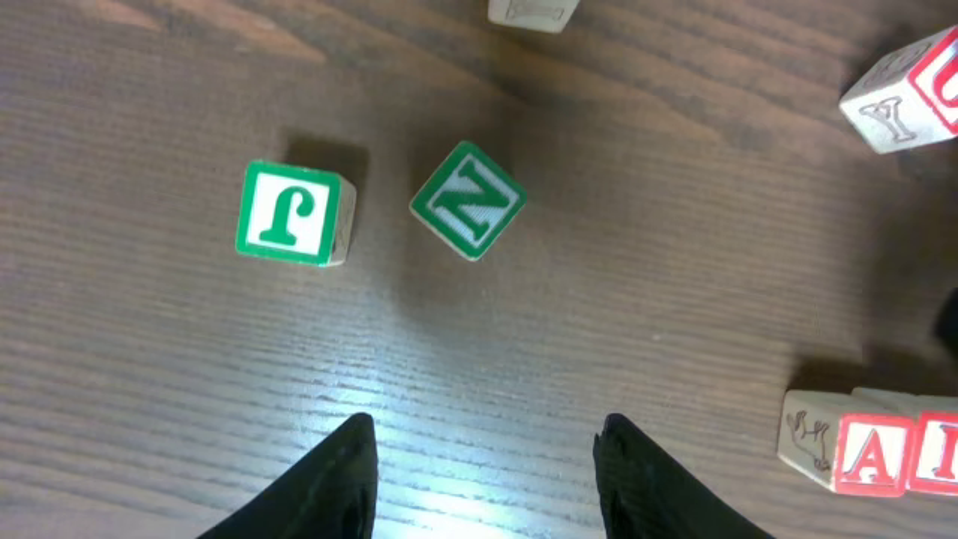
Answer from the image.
1. Gripper shoves the cube seen at (900, 105) sideways, camera view: which way does it go, right or left?
Right
2. If this photo were cropped to just its left half, would most of the red-edged block seen at (876, 436) survive the crop?
No
